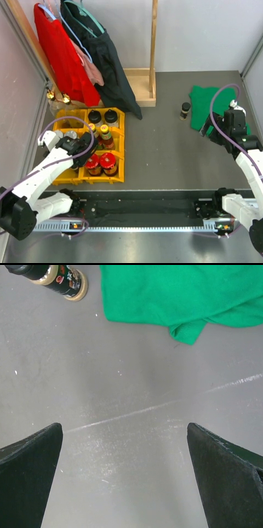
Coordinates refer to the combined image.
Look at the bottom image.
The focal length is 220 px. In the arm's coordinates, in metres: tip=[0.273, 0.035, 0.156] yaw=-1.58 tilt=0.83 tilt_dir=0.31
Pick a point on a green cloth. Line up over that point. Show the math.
Green cloth: at (201, 293)
Going straight down, the gripper lands at: (161, 404)
Offset right in the picture ~ 0.047 m
Offset up in the picture ~ 0.128 m
Picture right, in the arm's axes = (cos(yaw), sin(yaw)) = (cos(-1.58), sin(-1.58)) = (-0.009, -1.000)
Picture up, in the arm's axes = (-sin(yaw), cos(yaw)) = (1.000, -0.009)
Move = offset right * picture right + offset up * picture up = 0.047 * (-0.009, -1.000) + 0.128 * (1.000, -0.009) = (0.128, -0.048) m
Target = tip + move = (0.273, 0.035) + (0.128, -0.048) = (0.401, -0.013) m
Distance to move = sqrt(0.128**2 + (-0.048)**2) = 0.137 m
Lined up already (within 0.02 m)? 0.137 >= 0.02, so no
